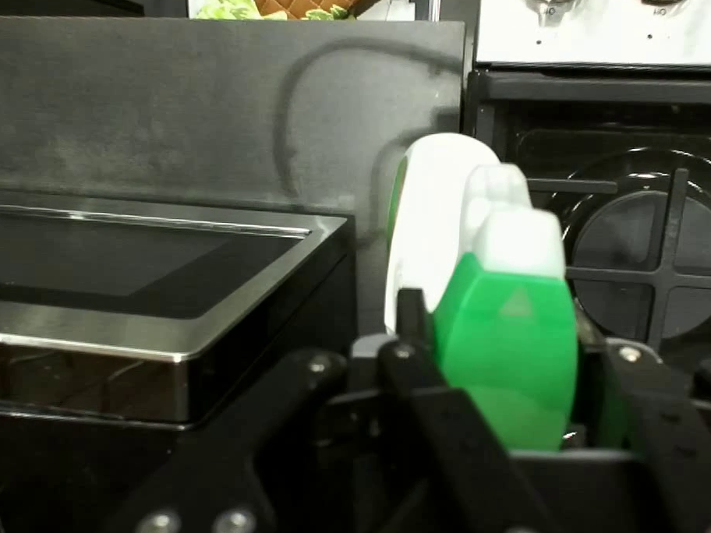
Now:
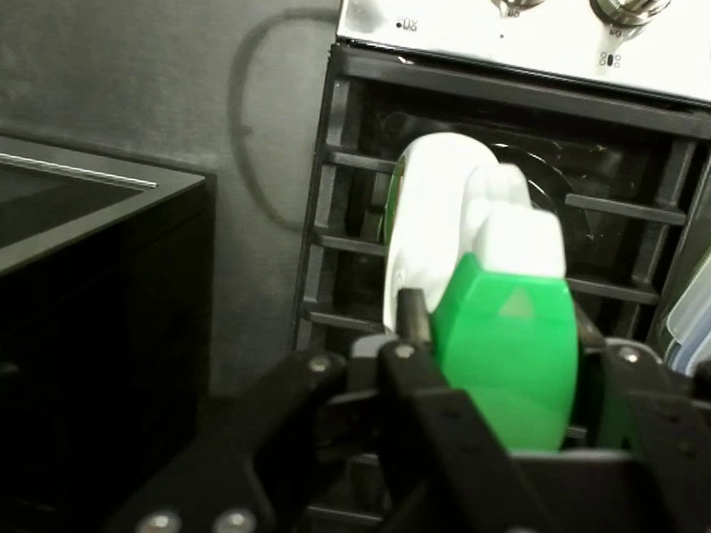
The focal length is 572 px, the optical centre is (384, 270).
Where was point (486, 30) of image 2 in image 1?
[632, 32]
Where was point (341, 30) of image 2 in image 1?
[479, 56]
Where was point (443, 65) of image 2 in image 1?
[590, 74]
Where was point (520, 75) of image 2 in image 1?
[674, 73]
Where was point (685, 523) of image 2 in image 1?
on the gripper
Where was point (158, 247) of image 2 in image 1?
[322, 290]
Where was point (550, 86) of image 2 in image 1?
[710, 78]
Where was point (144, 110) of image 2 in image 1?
[282, 162]
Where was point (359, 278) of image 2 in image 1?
hidden
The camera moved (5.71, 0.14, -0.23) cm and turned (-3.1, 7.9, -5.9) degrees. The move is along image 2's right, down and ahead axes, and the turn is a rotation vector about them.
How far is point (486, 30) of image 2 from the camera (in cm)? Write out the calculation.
Same point in image 1: (632, 32)
Lens distortion: small
Without the rotation = (632, 32) rotated by (3.1, -7.9, 5.9) degrees = (571, 31)
Disparity in x = 571 - 486 = 85 px
Pixels from centre = 571 - 384 = 187 px
Depth = (focal length * move right - pixels from centre * move ahead) / disparity = (572 * 5.71 - 187 * (-0.23)) / 85 = (3266.12 - (-43.01)) / 85 = 3309.13 / 85 = 38.9 cm
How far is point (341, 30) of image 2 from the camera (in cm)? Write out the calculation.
Same point in image 1: (479, 56)
Lens distortion: small
Without the rotation = (479, 56) rotated by (3.1, -7.9, 5.9) degrees = (424, 31)
Disparity in x = 424 - 341 = 83 px
Pixels from centre = 424 - 384 = 40 px
Depth = (focal length * move right - pixels from centre * move ahead) / disparity = (572 * 5.71 - 40 * (-0.23)) / 83 = (3266.12 - (-9.2)) / 83 = 3275.32 / 83 = 39.5 cm
